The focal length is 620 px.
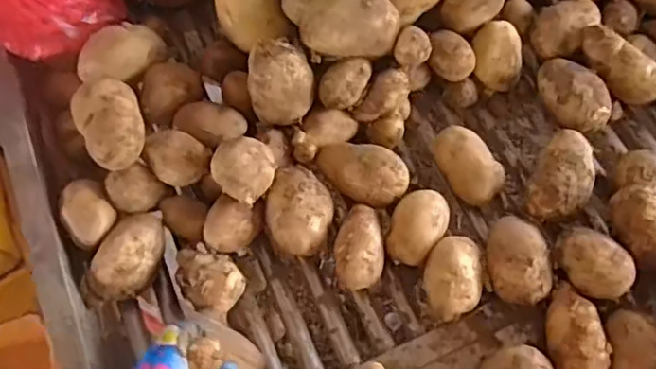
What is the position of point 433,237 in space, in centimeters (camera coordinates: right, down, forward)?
(9.4, 4.7, 55.0)

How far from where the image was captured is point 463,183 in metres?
0.584

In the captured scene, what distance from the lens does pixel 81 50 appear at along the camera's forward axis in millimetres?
637

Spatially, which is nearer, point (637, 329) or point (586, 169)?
point (637, 329)

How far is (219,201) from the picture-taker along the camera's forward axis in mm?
587

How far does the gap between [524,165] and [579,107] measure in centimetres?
7.7

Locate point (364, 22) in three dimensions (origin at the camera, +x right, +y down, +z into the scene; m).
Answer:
(0.035, -0.151, 0.571)

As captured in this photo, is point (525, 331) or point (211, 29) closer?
point (525, 331)

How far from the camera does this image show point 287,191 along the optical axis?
0.575 m

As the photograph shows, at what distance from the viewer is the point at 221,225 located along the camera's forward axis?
0.577 metres

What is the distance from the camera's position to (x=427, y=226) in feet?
1.805

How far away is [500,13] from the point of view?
25.43 inches

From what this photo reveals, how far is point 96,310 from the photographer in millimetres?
586

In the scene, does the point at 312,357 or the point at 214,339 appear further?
the point at 312,357

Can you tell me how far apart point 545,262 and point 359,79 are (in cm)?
24.1

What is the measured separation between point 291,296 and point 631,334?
0.298m

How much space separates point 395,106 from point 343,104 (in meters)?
0.051

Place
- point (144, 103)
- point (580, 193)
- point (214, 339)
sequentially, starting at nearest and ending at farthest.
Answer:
1. point (214, 339)
2. point (580, 193)
3. point (144, 103)

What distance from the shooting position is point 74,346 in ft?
1.716

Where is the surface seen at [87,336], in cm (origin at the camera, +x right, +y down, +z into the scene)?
(-19.9, 12.6, 54.4)

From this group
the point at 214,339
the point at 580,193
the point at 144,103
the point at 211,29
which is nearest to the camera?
the point at 214,339

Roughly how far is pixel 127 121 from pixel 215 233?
5.01 inches

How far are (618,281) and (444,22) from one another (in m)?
0.308
